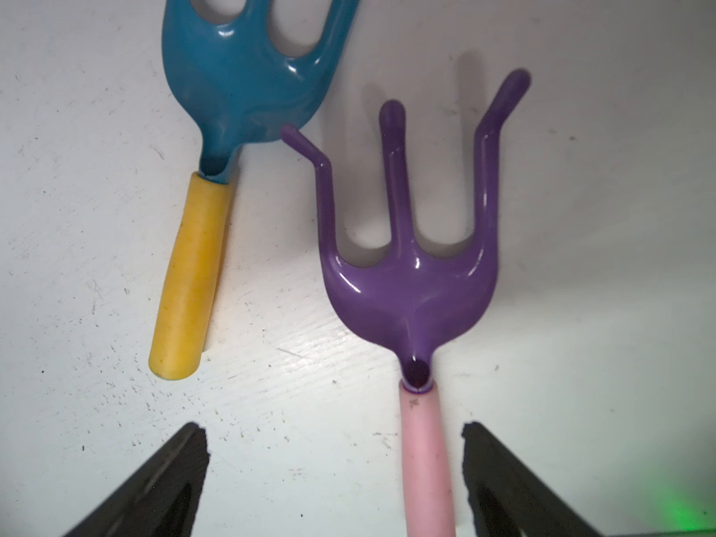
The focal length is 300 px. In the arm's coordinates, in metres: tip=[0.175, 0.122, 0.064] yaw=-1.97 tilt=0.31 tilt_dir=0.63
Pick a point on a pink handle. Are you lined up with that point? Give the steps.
Pink handle: at (428, 498)
Where the gripper would land: (362, 339)
Error right in the picture ≈ 0.037 m
Error up in the picture ≈ -0.065 m
Picture right, in the arm's axes = (cos(yaw), sin(yaw)) = (cos(-1.97), sin(-1.97)) = (-0.389, -0.921)
Picture up, in the arm's axes = (-sin(yaw), cos(yaw)) = (0.921, -0.389)
Move = error right × picture right + error up × picture up = 0.037 × (-0.389, -0.921) + (-0.065) × (0.921, -0.389) = (-0.074, -0.009) m
Target = tip + move = (0.175, 0.122) + (-0.074, -0.009) = (0.101, 0.113) m
Distance to move = √((-0.074)² + (-0.009)²) = 0.075 m
Lined up (within 0.02 m)? 0.075 ≥ 0.02, so no
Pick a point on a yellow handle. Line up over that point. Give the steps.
Yellow handle: at (195, 258)
Where the gripper would land: (362, 339)
Error right in the picture ≈ -0.073 m
Error up in the picture ≈ 0.039 m
Picture right, in the arm's axes = (cos(yaw), sin(yaw)) = (cos(-1.97), sin(-1.97)) = (-0.389, -0.921)
Picture up, in the arm's axes = (-sin(yaw), cos(yaw)) = (0.921, -0.389)
Move = error right × picture right + error up × picture up = -0.073 × (-0.389, -0.921) + 0.039 × (0.921, -0.389) = (0.064, 0.052) m
Target = tip + move = (0.175, 0.122) + (0.064, 0.052) = (0.239, 0.174) m
Distance to move = √(0.064² + 0.052²) = 0.082 m
Lined up before moving (within 0.02 m)? 0.082 ≥ 0.02, so no
